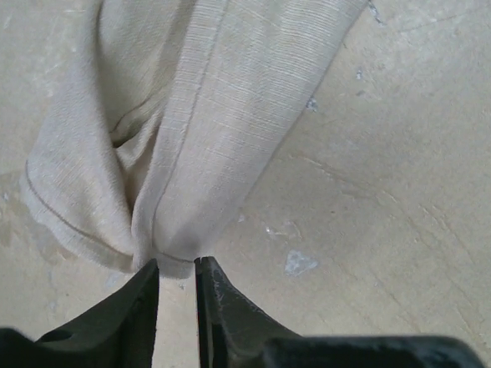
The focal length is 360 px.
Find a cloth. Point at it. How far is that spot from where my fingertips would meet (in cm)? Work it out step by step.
Where the fingertips would meet: at (182, 264), depth ≈ 14.8 cm
Cloth: at (194, 74), depth ≈ 13.9 cm
Forward = object depth − fingertip depth = 13.9 − 14.8 = -0.9 cm
Right of the fingertips ≈ 0.5 cm
Down from the fingertips ≈ -7.5 cm
Total distance = √(forward² + right² + down²) = √((-0.9)² + 0.5² + (-7.5)²) = 7.6 cm
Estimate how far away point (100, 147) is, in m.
0.147
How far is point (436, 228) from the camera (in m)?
0.181
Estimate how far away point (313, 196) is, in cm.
17.7
